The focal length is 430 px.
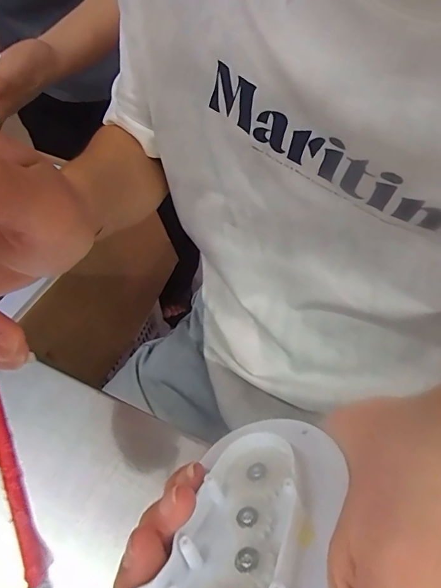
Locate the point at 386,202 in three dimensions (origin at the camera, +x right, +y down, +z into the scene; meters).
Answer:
(0.095, -0.056, 0.252)

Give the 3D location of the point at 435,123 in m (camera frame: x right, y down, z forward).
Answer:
(0.096, -0.079, 0.193)

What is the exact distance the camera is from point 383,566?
124 millimetres

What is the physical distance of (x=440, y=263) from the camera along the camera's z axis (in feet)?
0.902

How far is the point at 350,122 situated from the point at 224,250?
0.600ft

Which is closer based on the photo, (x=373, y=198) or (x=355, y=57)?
(x=355, y=57)

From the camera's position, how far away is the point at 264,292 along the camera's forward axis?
0.379m

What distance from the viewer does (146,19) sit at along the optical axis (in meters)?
0.245

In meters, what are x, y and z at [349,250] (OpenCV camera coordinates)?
(0.092, -0.035, 0.319)

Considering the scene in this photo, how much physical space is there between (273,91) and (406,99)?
0.076m

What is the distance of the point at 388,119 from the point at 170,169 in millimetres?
186

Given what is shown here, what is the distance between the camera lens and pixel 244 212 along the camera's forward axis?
0.350 metres

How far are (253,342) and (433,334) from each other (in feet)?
0.469

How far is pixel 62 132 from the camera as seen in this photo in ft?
2.259

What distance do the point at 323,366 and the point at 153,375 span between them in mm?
199

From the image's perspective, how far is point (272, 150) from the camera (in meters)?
0.281

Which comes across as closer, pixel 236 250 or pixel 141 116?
pixel 141 116

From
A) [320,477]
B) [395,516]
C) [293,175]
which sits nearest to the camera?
[395,516]

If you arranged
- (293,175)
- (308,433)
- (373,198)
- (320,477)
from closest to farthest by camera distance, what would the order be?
1. (320,477)
2. (308,433)
3. (373,198)
4. (293,175)

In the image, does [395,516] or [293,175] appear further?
[293,175]

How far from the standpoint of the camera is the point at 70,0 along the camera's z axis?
19.19 inches

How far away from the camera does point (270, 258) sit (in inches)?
14.32
